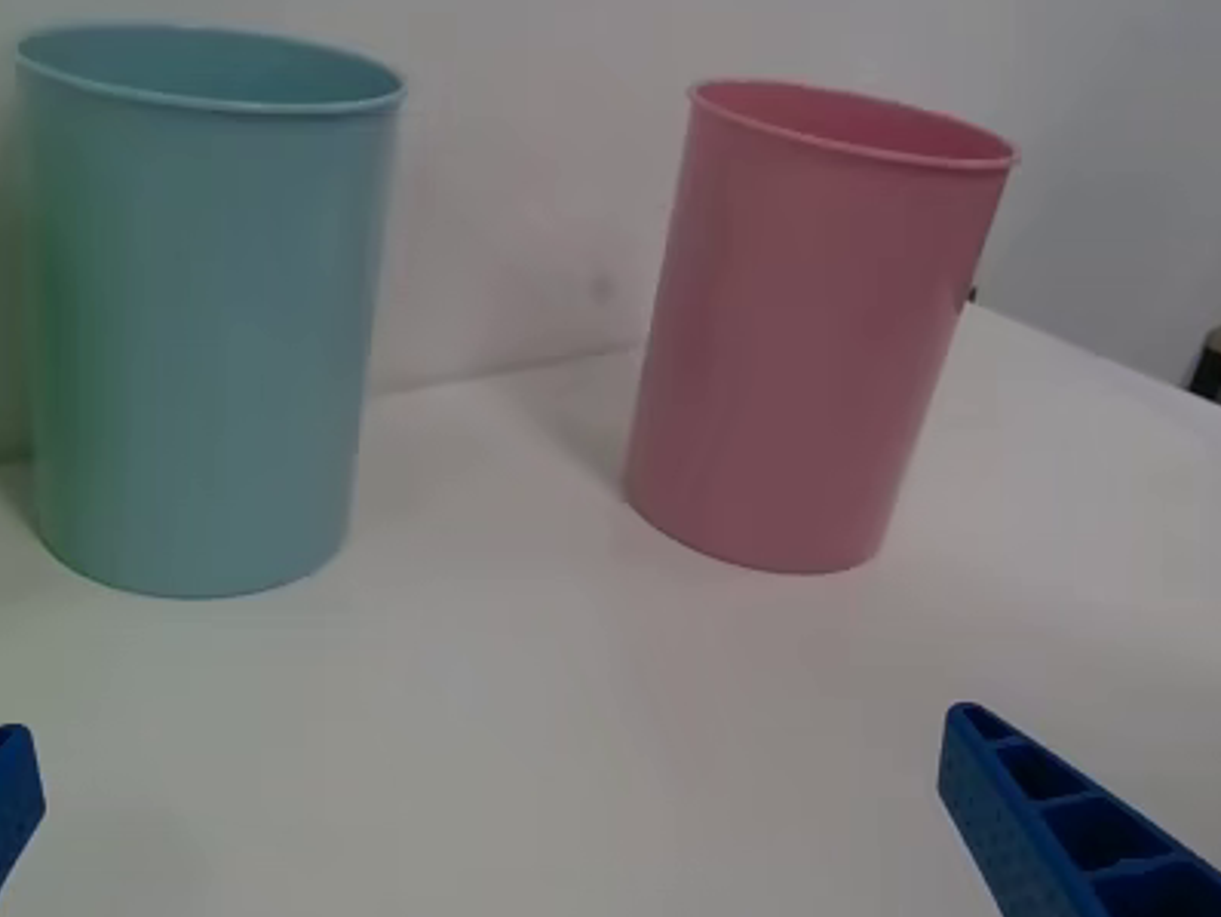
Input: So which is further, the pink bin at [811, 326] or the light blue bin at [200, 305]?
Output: The pink bin is further.
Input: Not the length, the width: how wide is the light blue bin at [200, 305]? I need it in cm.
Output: Approximately 14.6 centimetres.
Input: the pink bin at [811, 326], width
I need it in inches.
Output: Maybe 5.9 inches.
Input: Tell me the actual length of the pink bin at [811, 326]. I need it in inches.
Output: I'd put the pink bin at [811, 326] at 10.6 inches.
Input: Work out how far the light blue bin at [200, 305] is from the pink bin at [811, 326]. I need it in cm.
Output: Looks like 28.1 centimetres.
